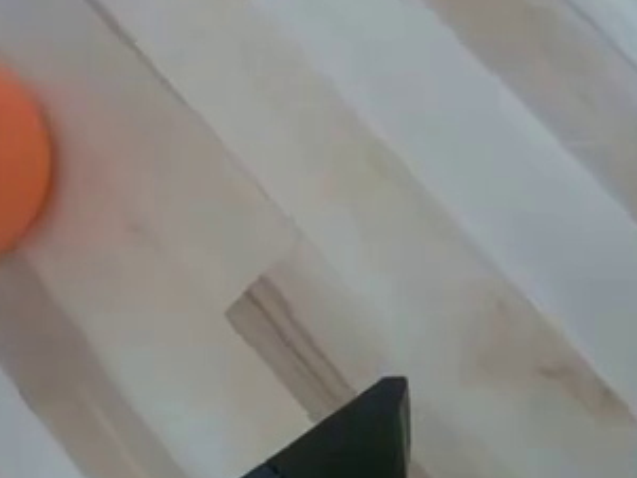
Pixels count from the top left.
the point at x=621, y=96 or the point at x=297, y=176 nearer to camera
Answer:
the point at x=621, y=96
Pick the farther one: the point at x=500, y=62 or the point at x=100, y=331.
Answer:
the point at x=100, y=331
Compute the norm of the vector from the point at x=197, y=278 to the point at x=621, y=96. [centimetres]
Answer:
16.7 centimetres
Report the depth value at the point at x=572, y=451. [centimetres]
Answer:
21.3 centimetres
